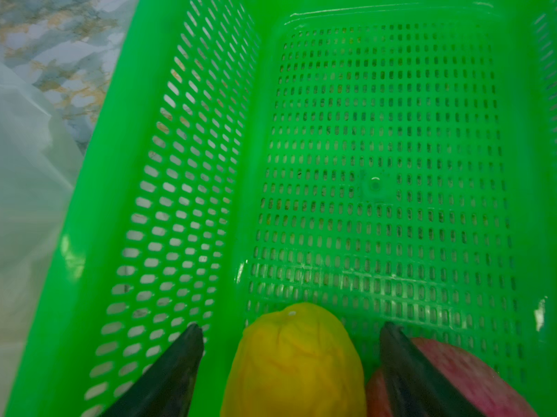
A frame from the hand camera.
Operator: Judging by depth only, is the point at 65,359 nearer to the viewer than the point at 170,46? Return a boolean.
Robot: True
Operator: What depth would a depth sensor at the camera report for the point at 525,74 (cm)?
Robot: 15.3 centimetres
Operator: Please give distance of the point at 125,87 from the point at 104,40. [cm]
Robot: 23.7 centimetres
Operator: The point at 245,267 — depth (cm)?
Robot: 17.5 centimetres
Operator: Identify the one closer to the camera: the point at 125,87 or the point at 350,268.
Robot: The point at 125,87
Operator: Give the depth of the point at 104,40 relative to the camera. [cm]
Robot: 27.0 centimetres
